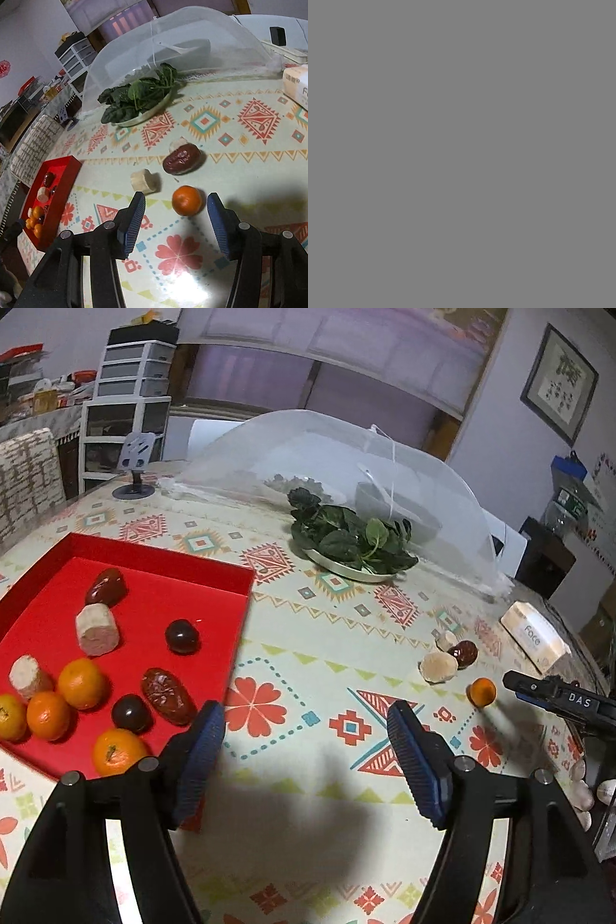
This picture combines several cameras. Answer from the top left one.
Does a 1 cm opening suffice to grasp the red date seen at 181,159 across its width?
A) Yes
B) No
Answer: B
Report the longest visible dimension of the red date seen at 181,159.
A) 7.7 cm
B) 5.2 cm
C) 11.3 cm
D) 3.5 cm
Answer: B
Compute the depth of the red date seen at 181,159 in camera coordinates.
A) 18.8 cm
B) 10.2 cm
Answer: A
